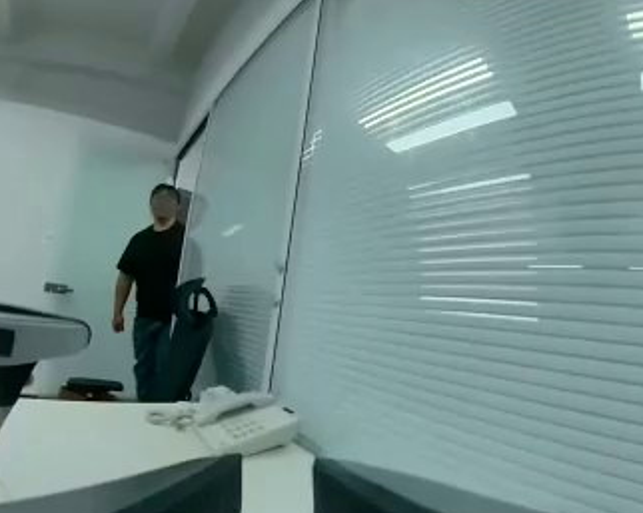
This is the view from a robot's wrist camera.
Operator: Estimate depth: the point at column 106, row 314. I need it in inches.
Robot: 81.8
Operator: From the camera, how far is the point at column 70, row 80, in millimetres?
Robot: 2060
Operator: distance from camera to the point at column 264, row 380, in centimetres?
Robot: 78.6
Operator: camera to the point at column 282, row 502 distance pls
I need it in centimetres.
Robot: 35.8
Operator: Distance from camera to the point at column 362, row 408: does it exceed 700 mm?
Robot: No
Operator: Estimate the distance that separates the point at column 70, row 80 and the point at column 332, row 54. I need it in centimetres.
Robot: 267.5
